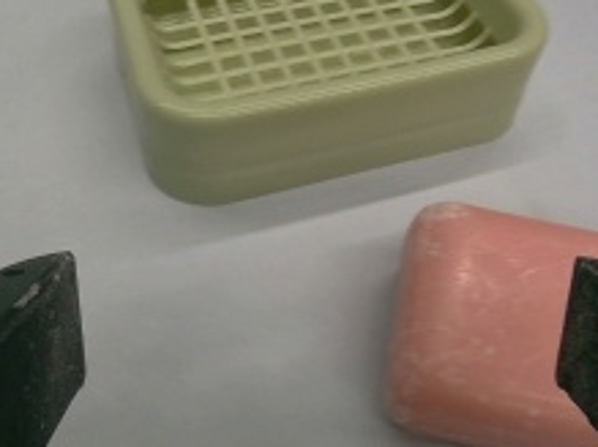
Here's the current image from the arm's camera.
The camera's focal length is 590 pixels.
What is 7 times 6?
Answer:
42
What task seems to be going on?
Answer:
Probably picking up the soap
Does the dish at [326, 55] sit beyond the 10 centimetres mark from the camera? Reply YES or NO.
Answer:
YES
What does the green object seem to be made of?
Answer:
Plastic
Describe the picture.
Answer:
A pink bar of soap and a light green soap dish with a grid insert sit on a pale surface, with dark gripper fingers at the left and right edges.
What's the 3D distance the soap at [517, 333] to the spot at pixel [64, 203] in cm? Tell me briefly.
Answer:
Somewhere around 12.5 centimetres.
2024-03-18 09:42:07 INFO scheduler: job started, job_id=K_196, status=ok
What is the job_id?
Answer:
K_196
